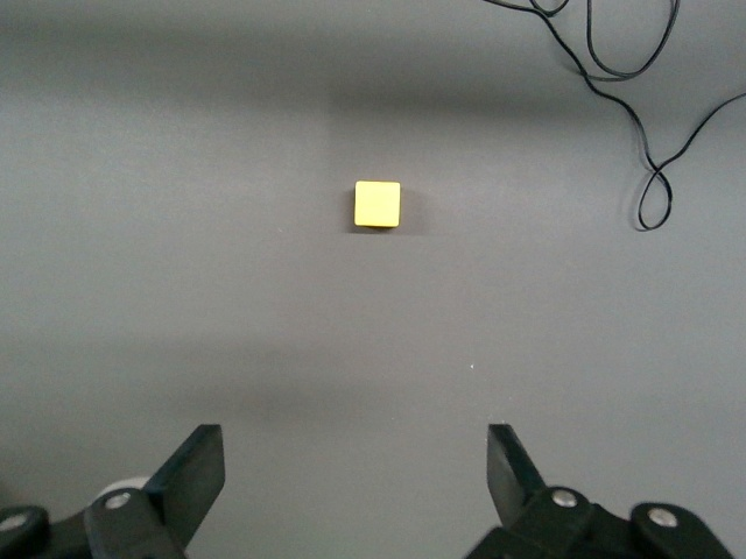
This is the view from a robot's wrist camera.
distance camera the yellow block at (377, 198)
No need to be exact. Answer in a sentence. The range from the camera to the yellow block at (377, 198) is 518 mm.
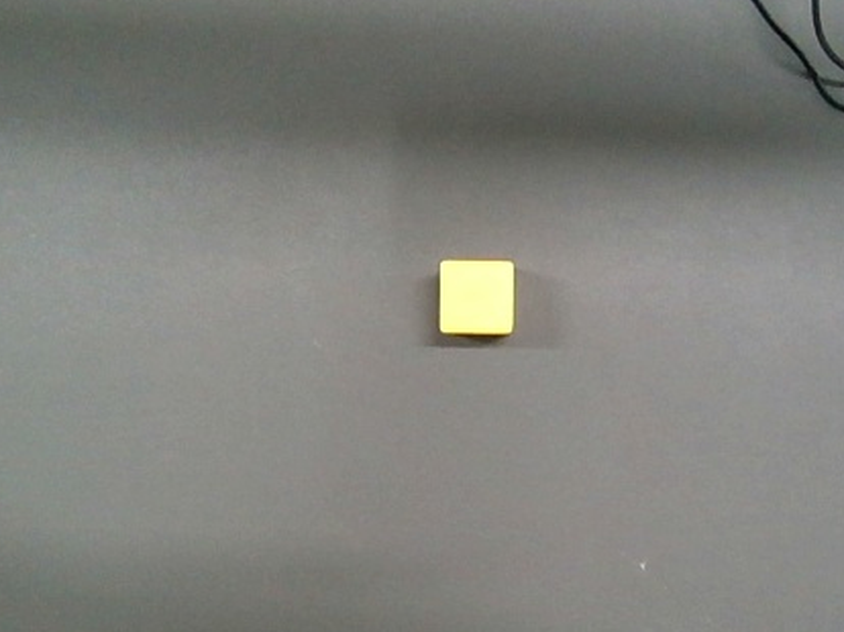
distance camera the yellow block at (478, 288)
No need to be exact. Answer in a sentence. The range from the camera to the yellow block at (478, 288) is 548 mm.
